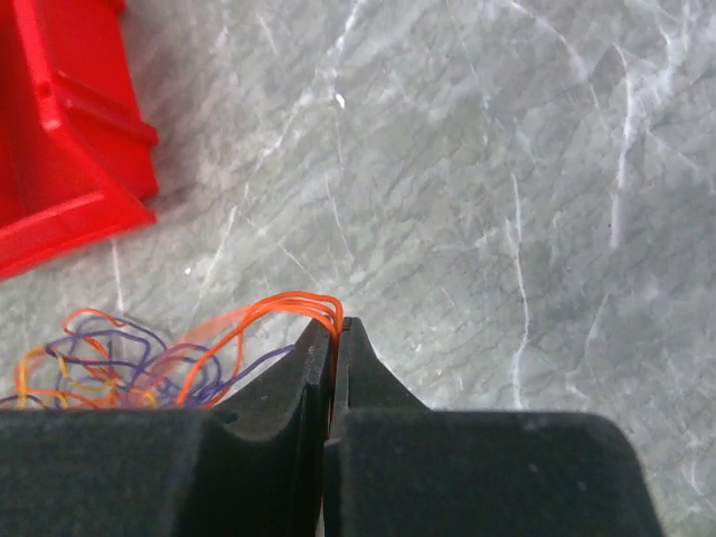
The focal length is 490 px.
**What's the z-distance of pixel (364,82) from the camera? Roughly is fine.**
26 cm.

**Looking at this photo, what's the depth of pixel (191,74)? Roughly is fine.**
28 cm.

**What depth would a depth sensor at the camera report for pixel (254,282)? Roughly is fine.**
27 cm.

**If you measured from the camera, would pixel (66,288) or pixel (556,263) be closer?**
Pixel (556,263).

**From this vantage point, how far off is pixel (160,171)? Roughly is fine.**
29 cm.

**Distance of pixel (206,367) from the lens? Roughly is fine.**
28 cm.

